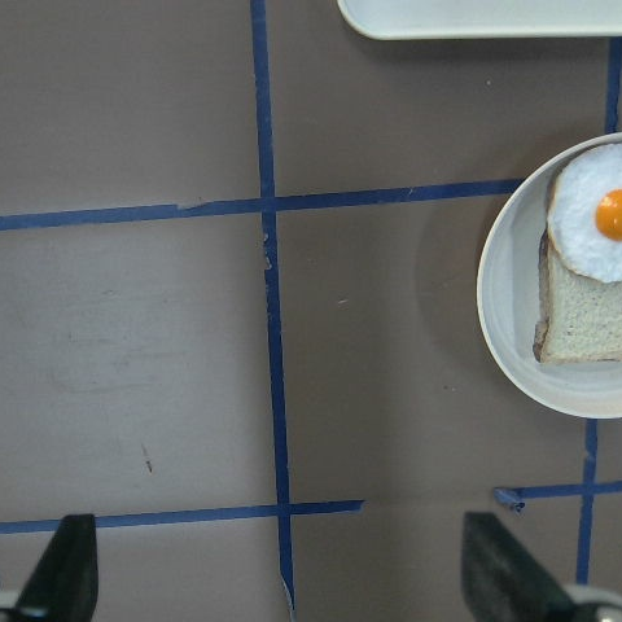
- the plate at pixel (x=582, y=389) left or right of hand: right
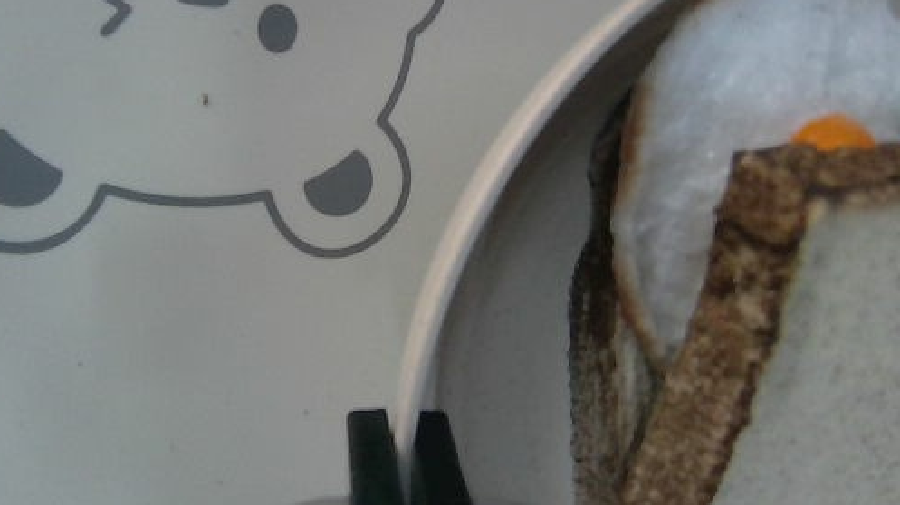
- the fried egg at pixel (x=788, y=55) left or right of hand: right
